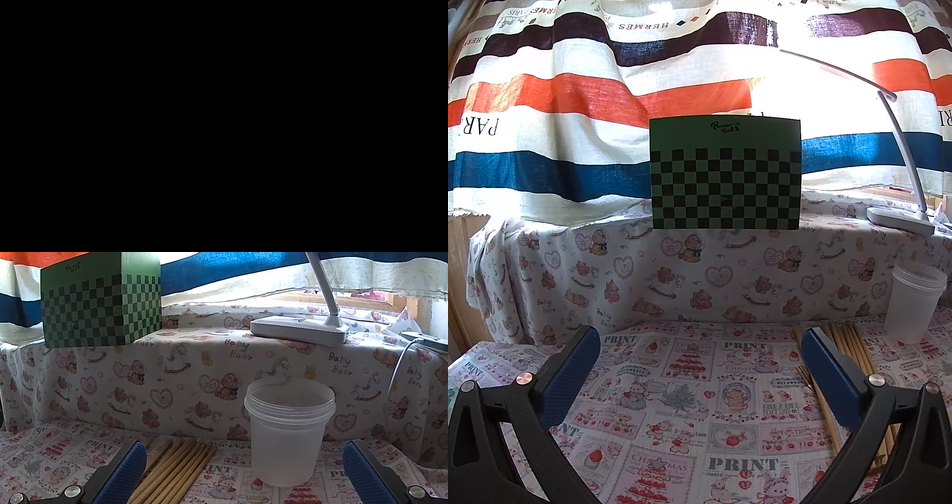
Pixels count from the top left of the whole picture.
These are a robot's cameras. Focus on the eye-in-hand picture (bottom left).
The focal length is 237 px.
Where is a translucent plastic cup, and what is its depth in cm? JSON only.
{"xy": [289, 431], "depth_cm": 21.4}
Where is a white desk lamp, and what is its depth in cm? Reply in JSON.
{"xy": [299, 326], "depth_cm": 28.5}
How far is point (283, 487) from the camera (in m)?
0.242
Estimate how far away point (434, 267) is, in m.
0.201
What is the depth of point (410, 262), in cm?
24.4
